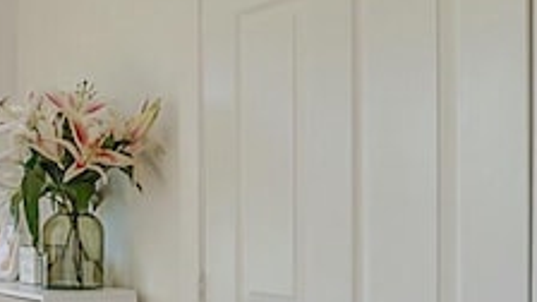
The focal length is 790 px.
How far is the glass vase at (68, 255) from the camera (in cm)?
201.4
